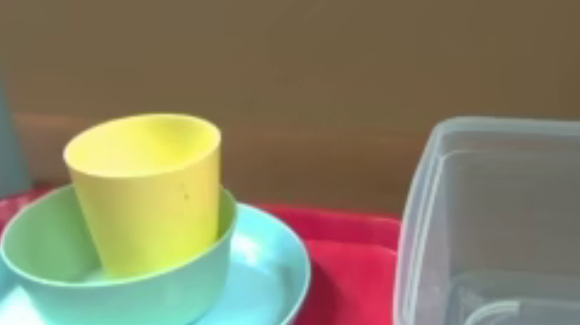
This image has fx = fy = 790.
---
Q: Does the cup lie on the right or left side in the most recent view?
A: Left
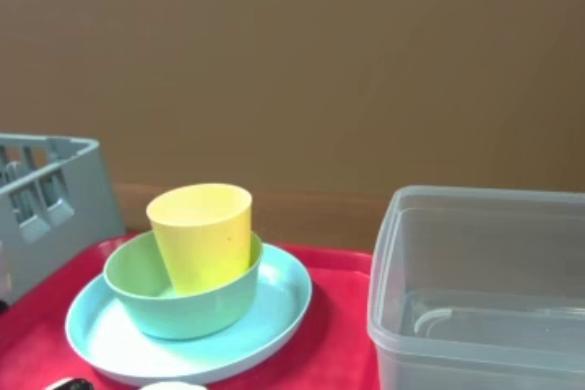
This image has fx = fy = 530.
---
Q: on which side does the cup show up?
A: Left
